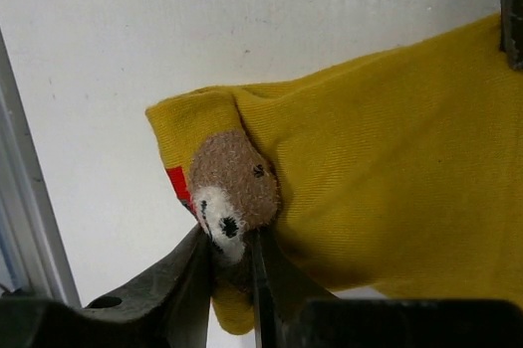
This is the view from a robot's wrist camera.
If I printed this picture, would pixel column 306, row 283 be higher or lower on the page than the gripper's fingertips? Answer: In the picture, pixel column 306, row 283 appears lower than the gripper's fingertips.
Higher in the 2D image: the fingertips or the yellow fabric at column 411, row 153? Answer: The yellow fabric at column 411, row 153 is higher in the 2D image.
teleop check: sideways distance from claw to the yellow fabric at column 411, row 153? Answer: Roughly 0.051 m right.
